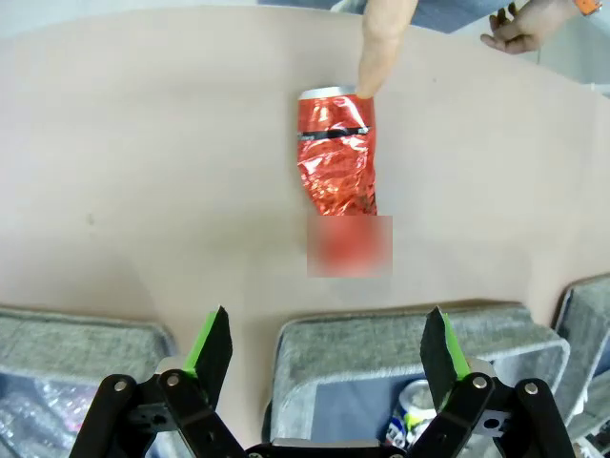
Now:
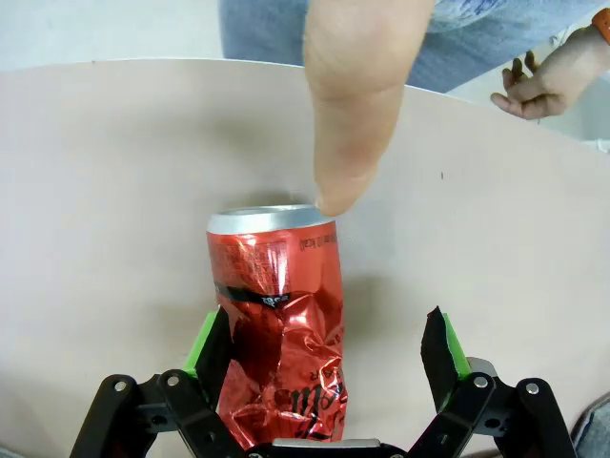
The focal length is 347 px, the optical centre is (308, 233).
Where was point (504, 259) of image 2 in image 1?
[480, 138]
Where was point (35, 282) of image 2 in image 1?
[162, 152]
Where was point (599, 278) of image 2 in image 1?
[563, 168]
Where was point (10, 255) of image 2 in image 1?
[140, 135]
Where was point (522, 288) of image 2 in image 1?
[496, 161]
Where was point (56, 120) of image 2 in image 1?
[181, 42]
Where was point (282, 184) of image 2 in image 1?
[336, 81]
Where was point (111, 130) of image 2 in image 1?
[224, 48]
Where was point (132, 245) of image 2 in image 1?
[241, 119]
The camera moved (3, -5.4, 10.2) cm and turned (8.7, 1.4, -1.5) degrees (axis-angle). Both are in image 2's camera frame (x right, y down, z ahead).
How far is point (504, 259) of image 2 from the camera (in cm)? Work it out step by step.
In image 1: (480, 138)
Lens distortion: too large to triangulate
Depth ≈ 18.8 cm
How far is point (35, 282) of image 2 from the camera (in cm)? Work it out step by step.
In image 1: (162, 152)
Lens distortion: too large to triangulate
Depth ≈ 14.2 cm
